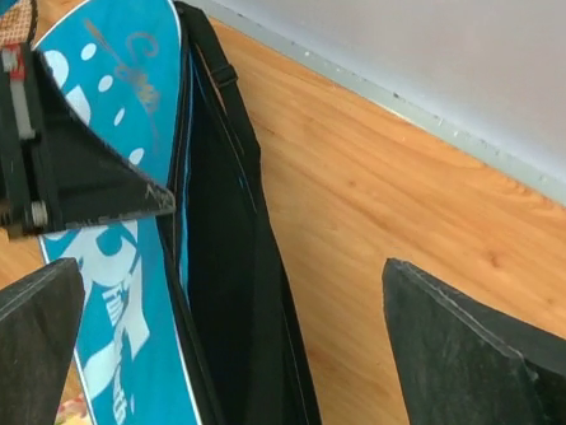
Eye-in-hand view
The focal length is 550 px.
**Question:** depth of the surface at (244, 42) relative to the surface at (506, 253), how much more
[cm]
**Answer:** 13

